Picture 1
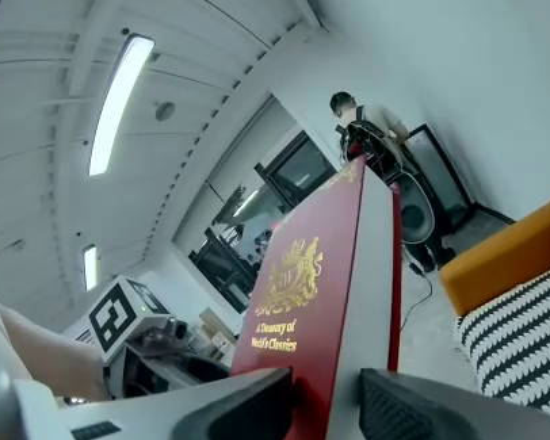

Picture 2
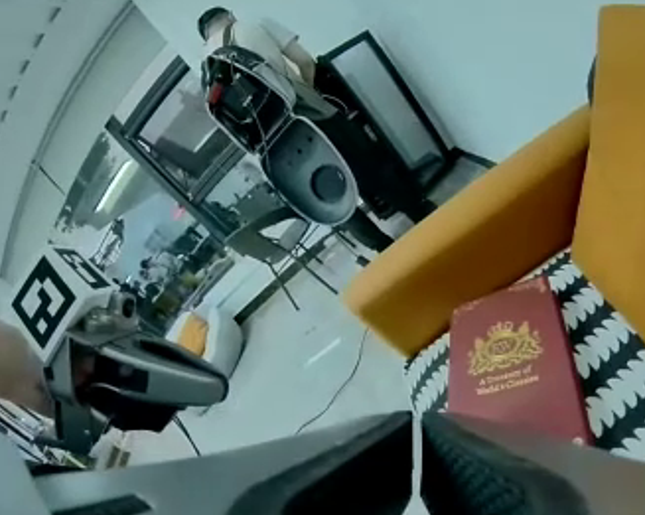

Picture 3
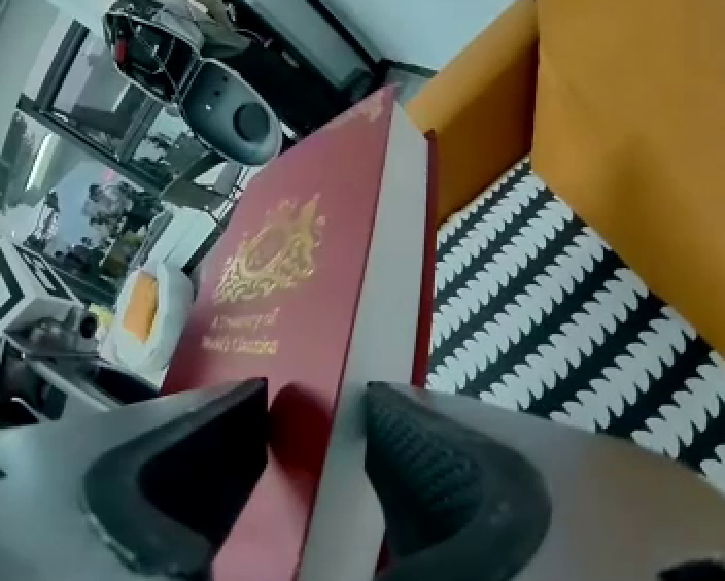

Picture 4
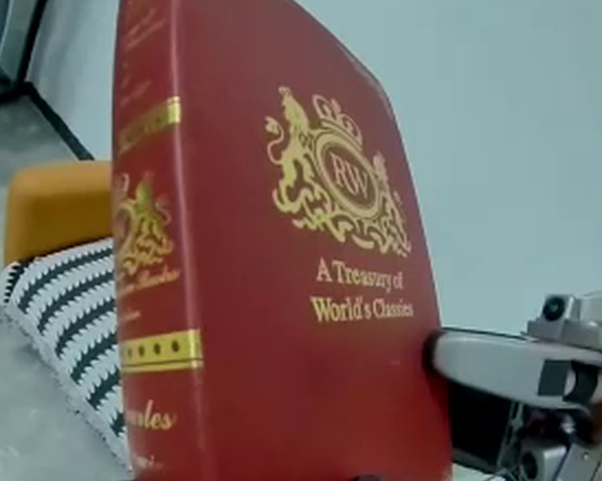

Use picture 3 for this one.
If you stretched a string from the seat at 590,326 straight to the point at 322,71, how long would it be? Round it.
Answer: About 6 ft
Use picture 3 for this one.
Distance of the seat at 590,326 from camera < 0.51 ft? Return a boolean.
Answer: False
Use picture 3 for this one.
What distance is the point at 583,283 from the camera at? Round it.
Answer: About 1 ft
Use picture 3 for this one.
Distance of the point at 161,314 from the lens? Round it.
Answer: About 7 ft
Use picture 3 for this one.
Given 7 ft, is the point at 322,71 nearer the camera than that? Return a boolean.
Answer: True
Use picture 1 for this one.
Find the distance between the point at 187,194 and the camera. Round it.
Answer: About 11 ft
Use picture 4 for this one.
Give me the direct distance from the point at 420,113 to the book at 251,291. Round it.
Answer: About 3 ft
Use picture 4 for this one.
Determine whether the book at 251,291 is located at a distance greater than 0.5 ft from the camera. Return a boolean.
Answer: False
